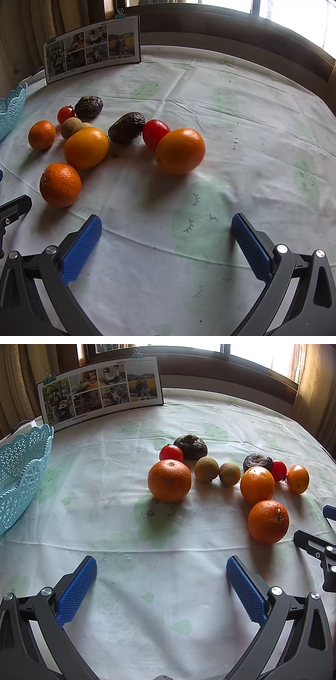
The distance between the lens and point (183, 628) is 9 cm.
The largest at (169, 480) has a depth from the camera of 13 cm.
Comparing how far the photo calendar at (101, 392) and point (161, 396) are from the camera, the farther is point (161, 396).
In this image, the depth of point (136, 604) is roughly 9 cm.
